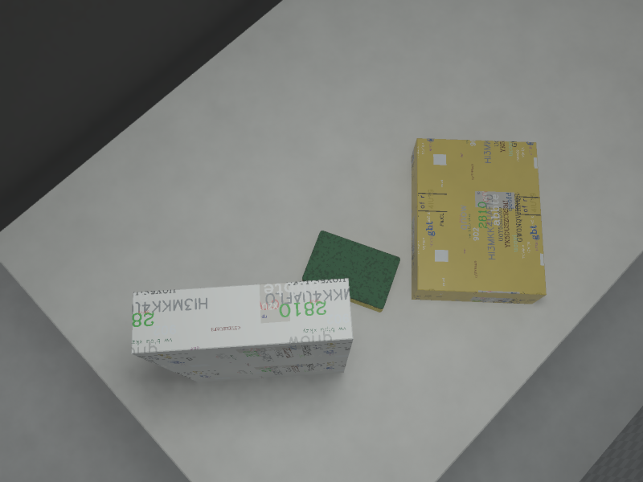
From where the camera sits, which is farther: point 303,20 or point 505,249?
point 303,20

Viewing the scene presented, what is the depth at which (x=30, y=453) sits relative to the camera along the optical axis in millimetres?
1459

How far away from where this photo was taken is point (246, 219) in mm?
887

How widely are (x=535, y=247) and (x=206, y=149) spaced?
18.83 inches

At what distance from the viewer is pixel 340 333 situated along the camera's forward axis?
21.25 inches

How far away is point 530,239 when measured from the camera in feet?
2.668

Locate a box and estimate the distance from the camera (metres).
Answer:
(245,329), 0.541 metres

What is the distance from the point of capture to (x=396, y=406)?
0.810 metres

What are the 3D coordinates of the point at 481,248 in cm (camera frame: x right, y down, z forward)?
(20.5, 1.0, 81.0)

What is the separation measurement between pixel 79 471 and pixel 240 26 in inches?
42.00

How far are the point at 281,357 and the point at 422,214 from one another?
303 millimetres

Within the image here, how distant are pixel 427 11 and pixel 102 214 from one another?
0.583 metres

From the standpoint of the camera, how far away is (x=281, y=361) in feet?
2.155

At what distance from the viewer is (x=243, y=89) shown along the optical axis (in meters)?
0.949

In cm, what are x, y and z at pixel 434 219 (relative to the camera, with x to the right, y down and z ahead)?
(14.8, -2.8, 82.2)

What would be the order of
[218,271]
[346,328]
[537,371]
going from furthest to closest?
[537,371] > [218,271] > [346,328]

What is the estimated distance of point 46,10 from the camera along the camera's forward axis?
2.314 ft

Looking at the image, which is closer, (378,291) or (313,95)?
(378,291)
